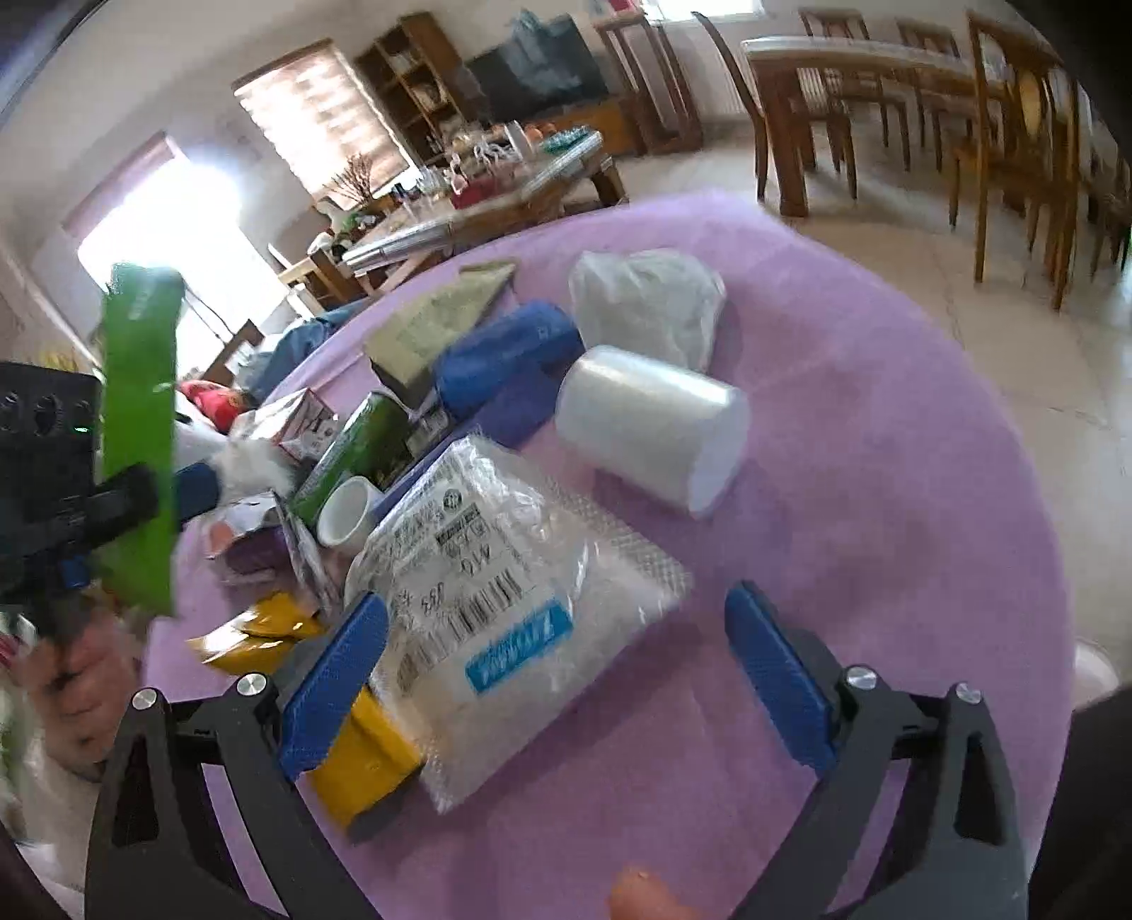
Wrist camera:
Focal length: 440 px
What's the as-the-crow-flies distance from the white cup near 662,426 to the purple cloth near 882,509? Measure in cm. Answer in a sentence.
distance from the white cup near 662,426 to the purple cloth near 882,509 is roughly 6.9 cm

Wider than 7 cm? I mean the white cup near 662,426.
No.

The white cup near 662,426: how long? Measure in cm. Answer in a sentence.
At its longest, the white cup near 662,426 measures roughly 5.8 cm.

Work out how far the white cup near 662,426 is from the camera's viewpoint. Measure in cm. Answer in a sentence.
From where the picture was taken, the white cup near 662,426 is about 11.3 cm away.

